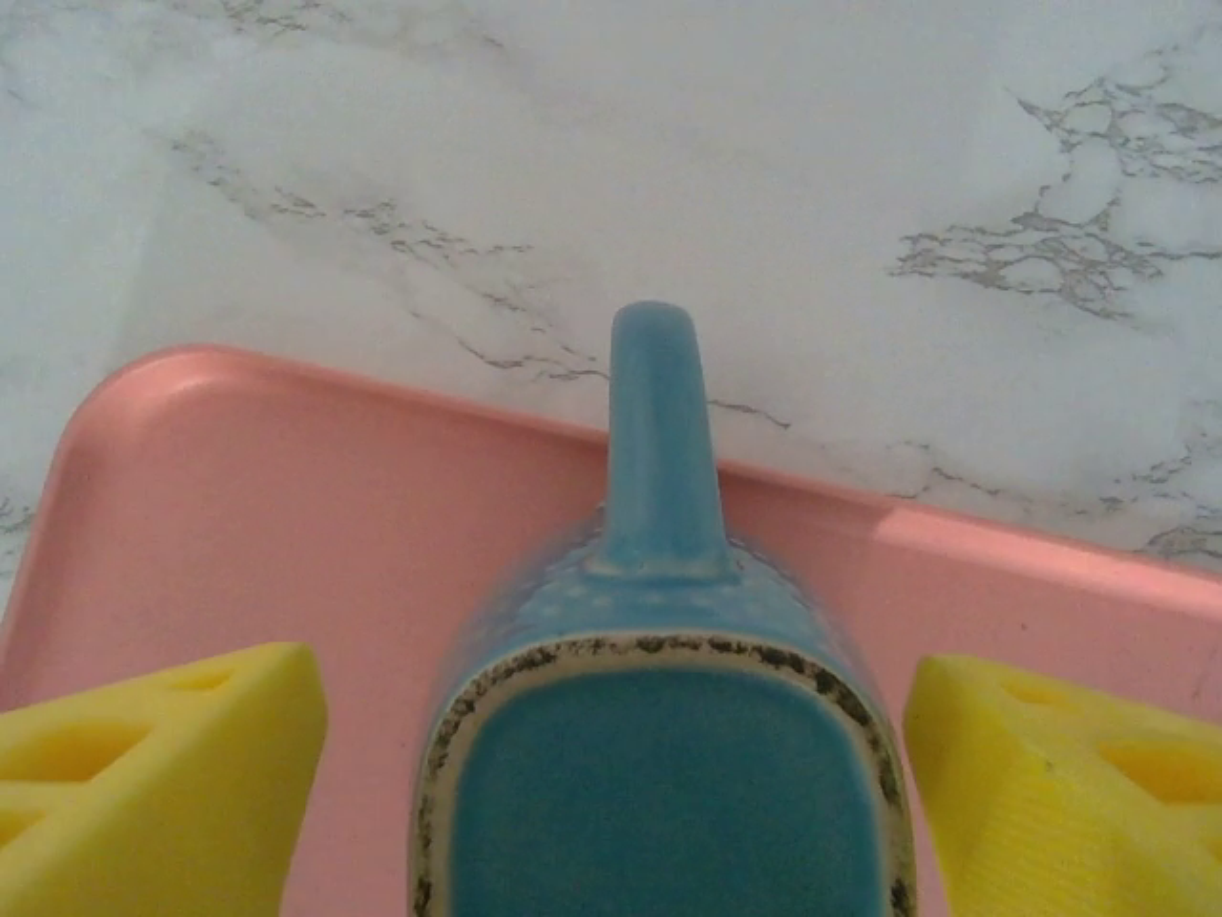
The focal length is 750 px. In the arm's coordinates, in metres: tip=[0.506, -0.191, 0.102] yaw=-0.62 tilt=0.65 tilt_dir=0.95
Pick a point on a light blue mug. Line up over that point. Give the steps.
Light blue mug: at (663, 740)
Going straight down, the gripper lands at: (615, 688)
Offset right in the image ≈ 0.005 m
Offset up in the image ≈ 0.000 m
Image right, in the arm's axes = (cos(yaw), sin(yaw)) = (cos(-0.62), sin(-0.62)) = (0.814, -0.581)
Image up, in the arm's axes = (-sin(yaw), cos(yaw)) = (0.581, 0.814)
Move = offset right · image right + offset up · image up = 0.005 · (0.814, -0.581) + 0.000 · (0.581, 0.814) = (0.004, -0.003) m
Goal = tip + move = (0.506, -0.191) + (0.004, -0.003) = (0.510, -0.194) m
Distance to move = √(0.004² + (-0.003)²) = 0.005 m
Lined up already (within 0.02 m)? 0.005 < 0.02, so yes
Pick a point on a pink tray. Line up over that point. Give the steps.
Pink tray: at (239, 497)
Going straight down, the gripper lands at: (615, 688)
Offset right in the image ≈ -0.093 m
Offset up in the image ≈ 0.030 m
Image right, in the arm's axes = (cos(yaw), sin(yaw)) = (cos(-0.62), sin(-0.62)) = (0.814, -0.581)
Image up, in the arm's axes = (-sin(yaw), cos(yaw)) = (0.581, 0.814)
Move = offset right · image right + offset up · image up = -0.093 · (0.814, -0.581) + 0.030 · (0.581, 0.814) = (-0.058, 0.078) m
Goal = tip + move = (0.506, -0.191) + (-0.058, 0.078) = (0.448, -0.113) m
Distance to move = √((-0.058)² + 0.078²) = 0.097 m
Lined up already (within 0.02 m)? 0.097 ≥ 0.02, so no
